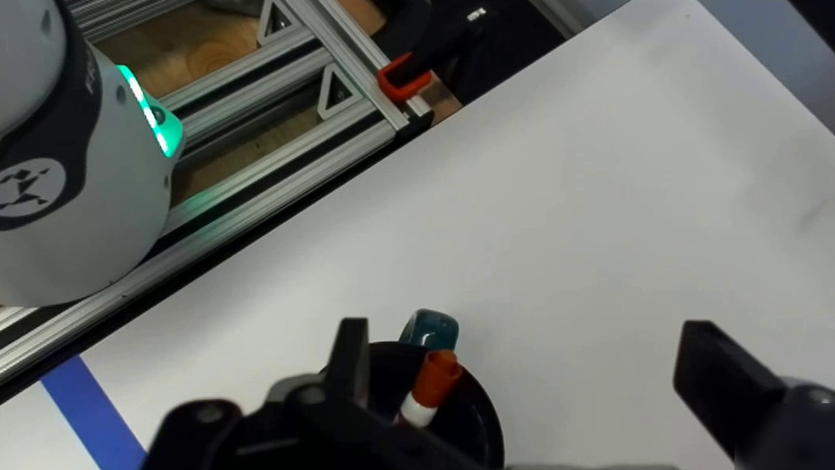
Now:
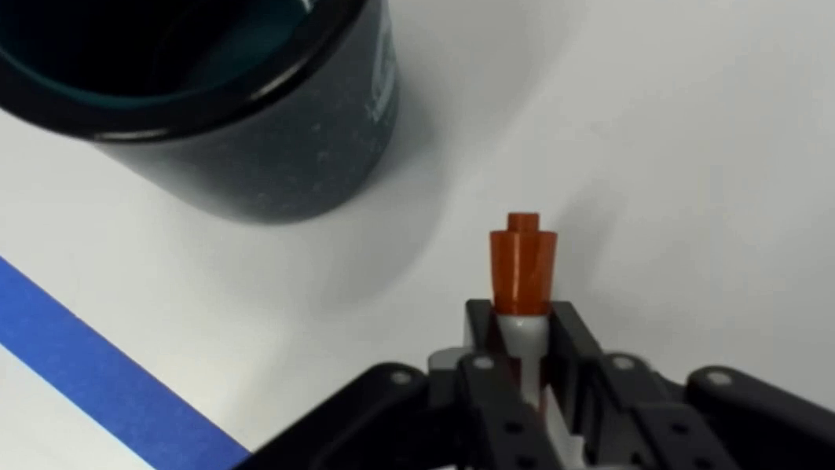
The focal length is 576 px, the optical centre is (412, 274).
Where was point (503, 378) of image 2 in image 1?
on the gripper
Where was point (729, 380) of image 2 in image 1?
on the gripper
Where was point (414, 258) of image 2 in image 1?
out of view
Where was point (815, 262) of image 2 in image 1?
out of view
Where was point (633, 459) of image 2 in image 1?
on the gripper
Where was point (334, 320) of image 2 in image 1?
out of view
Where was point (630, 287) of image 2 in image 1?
out of view
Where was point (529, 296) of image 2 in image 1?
moved
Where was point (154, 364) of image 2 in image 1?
out of view
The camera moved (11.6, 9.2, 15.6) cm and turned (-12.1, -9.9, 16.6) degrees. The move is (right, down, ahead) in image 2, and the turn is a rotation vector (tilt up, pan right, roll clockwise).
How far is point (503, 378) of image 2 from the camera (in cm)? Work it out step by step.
In image 1: it moves with the camera, so can't triangulate
Depth ≈ 12.1 cm
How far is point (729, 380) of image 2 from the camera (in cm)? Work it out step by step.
In image 1: it moves with the camera, so can't triangulate
Depth ≈ 11.9 cm
